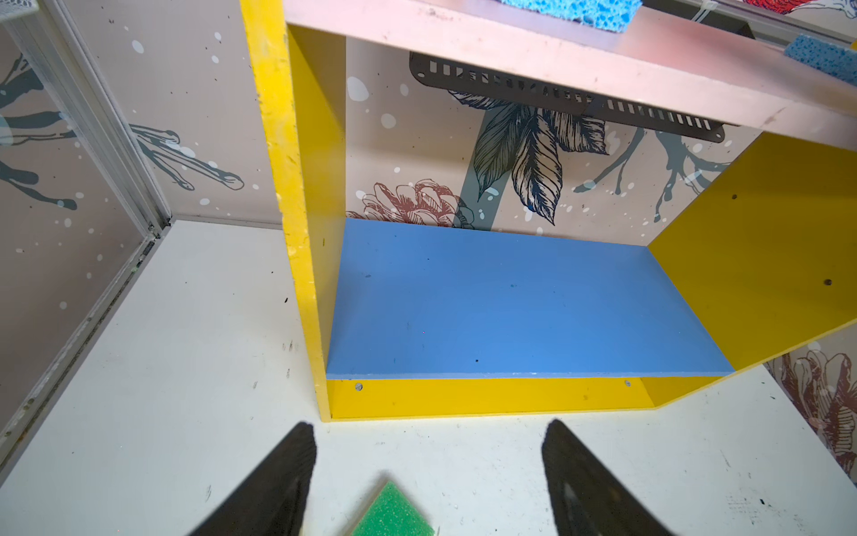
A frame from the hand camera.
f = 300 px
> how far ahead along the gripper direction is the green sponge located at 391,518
0.110 m
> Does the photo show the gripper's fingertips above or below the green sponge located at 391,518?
above
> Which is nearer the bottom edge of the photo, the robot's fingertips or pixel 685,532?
pixel 685,532
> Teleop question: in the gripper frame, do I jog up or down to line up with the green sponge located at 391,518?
down
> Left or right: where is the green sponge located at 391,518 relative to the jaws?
left
